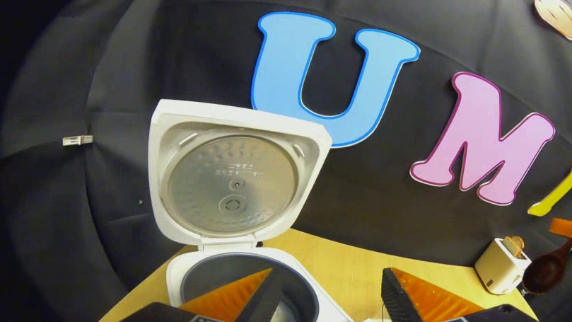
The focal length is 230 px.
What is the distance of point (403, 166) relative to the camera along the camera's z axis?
0.459 meters

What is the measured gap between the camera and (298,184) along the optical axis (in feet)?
1.147

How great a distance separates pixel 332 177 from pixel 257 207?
243 millimetres

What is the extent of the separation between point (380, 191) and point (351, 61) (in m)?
0.348

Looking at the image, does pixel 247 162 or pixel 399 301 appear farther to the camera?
pixel 247 162

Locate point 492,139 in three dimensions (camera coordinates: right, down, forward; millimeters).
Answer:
(455, -67, 351)

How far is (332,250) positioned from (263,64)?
23.77 inches

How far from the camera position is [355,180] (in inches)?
20.24

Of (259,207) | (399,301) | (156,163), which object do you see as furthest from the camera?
(259,207)

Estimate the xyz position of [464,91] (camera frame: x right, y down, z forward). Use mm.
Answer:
(352, -173, 336)

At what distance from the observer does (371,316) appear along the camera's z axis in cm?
38.3

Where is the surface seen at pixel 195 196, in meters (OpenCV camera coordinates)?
(-0.126, 0.052, 0.291)

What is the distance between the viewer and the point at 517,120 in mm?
305

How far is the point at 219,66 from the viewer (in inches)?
19.03

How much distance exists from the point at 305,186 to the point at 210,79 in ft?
1.248

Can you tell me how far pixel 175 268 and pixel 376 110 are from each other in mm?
490

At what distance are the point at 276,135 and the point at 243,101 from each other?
10.33 inches

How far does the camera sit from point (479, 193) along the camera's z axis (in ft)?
1.377

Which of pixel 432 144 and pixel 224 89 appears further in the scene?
pixel 224 89

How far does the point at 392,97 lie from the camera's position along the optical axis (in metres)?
0.400

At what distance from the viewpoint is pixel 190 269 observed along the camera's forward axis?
0.294 metres

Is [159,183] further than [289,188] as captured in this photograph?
No

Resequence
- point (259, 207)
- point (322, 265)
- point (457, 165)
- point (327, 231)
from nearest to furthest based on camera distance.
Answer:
point (259, 207) < point (457, 165) < point (322, 265) < point (327, 231)
